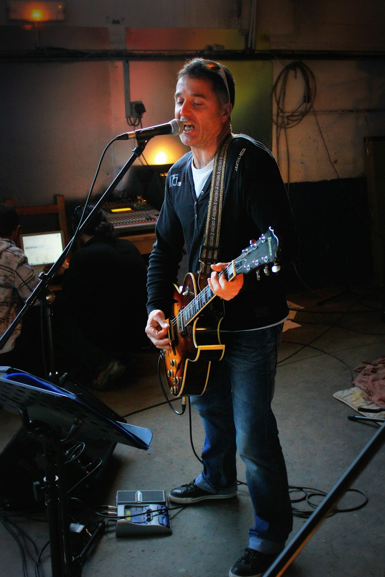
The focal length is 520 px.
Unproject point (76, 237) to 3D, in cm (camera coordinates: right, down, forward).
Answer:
(-40, -18, 182)

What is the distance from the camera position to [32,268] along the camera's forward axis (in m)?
3.18

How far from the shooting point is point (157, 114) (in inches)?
185

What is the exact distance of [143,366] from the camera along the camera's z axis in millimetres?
3973

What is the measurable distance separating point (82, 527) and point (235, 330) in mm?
1106

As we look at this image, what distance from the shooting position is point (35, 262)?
4.11 m

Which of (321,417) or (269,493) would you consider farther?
(321,417)

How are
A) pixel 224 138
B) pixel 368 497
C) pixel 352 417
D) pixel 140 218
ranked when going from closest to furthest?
pixel 224 138 → pixel 368 497 → pixel 352 417 → pixel 140 218

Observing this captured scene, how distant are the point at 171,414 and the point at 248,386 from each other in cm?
151

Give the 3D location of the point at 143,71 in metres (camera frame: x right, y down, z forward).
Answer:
(-0.42, -1.89, 4.55)

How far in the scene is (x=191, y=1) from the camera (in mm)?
4555

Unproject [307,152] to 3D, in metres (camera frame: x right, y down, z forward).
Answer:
(1.17, -1.38, 5.32)

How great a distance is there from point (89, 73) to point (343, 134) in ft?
8.75

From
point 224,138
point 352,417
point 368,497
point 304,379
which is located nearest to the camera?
point 224,138

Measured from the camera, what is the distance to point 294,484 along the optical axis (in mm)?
2498

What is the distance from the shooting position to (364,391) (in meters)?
3.35

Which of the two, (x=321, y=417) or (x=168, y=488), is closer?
(x=168, y=488)

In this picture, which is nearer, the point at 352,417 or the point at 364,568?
the point at 364,568

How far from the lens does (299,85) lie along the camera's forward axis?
5.12m

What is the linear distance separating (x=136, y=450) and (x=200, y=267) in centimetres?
142

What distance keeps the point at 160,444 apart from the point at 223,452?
731 millimetres

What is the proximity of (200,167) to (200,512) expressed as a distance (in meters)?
1.52

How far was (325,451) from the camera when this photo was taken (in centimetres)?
276
